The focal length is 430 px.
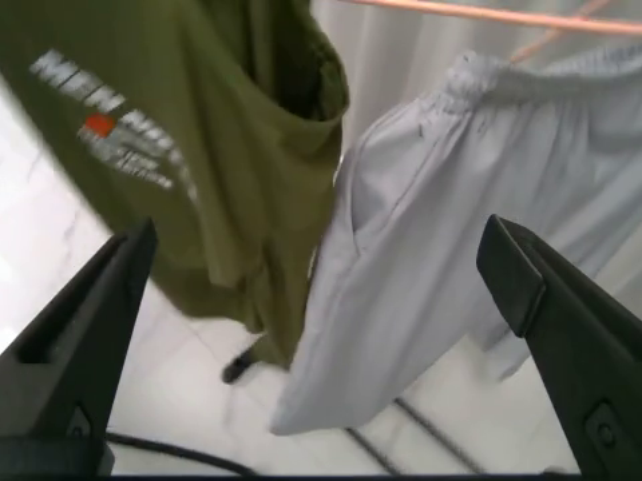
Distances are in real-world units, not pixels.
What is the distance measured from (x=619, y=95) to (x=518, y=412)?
1048 millimetres

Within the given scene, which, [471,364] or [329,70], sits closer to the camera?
[329,70]

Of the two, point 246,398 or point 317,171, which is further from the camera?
point 246,398

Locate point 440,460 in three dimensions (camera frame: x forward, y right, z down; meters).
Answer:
(1.081, 0.290, 0.538)

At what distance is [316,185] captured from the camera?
325 mm

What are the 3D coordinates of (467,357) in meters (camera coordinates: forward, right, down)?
(1.272, 0.413, 0.334)

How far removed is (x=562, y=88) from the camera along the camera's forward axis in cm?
34.0

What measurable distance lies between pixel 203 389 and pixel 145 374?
16.4 cm

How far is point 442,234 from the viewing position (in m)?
0.421

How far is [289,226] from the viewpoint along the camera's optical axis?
371 millimetres

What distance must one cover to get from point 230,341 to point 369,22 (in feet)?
3.088

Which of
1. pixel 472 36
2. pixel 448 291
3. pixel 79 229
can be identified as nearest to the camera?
pixel 448 291

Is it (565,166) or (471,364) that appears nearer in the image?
(565,166)

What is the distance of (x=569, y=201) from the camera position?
1.509 ft

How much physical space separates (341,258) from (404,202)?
0.306 ft

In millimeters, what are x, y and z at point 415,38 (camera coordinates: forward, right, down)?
(1155, 243, -529)

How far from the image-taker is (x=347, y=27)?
1230 millimetres

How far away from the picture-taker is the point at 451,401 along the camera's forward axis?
46.58 inches

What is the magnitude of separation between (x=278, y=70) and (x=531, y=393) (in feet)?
4.071

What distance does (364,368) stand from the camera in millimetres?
650

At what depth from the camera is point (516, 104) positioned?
33.6cm

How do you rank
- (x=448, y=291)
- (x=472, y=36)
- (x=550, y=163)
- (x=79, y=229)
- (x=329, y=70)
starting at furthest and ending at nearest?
(x=79, y=229) → (x=472, y=36) → (x=448, y=291) → (x=550, y=163) → (x=329, y=70)

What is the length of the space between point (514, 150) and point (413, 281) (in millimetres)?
172
